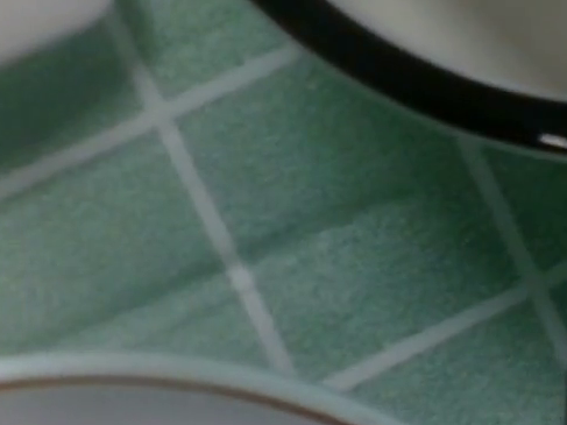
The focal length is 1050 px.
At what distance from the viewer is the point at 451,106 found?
0.343 feet

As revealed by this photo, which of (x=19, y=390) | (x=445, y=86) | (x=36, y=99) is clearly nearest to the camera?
(x=445, y=86)

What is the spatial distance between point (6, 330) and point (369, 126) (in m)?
0.06

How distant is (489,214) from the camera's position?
0.514ft

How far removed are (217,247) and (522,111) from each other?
64 millimetres

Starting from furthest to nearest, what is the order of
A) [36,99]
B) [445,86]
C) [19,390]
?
[36,99], [19,390], [445,86]

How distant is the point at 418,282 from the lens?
0.16 metres

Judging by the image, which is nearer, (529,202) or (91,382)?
(91,382)

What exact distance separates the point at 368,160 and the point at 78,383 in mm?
52

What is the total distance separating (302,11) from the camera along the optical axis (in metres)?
0.10

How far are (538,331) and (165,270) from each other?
0.184ft

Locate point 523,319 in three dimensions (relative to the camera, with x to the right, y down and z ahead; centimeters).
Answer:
(3.6, 1.6, 15.7)

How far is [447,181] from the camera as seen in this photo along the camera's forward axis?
156mm

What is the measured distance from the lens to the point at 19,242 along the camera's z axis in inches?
6.13

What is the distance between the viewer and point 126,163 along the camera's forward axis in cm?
15.6

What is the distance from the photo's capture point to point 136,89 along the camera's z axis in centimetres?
15.6

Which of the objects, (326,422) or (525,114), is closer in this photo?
(525,114)

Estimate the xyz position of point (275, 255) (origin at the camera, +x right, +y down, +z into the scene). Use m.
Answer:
(-0.001, 0.006, 0.157)

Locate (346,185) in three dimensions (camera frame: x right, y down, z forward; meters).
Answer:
(0.009, -0.004, 0.156)

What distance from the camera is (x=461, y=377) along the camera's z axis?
15.7cm

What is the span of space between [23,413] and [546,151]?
74 mm

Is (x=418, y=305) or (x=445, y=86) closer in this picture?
(x=445, y=86)

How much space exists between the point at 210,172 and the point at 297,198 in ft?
0.04
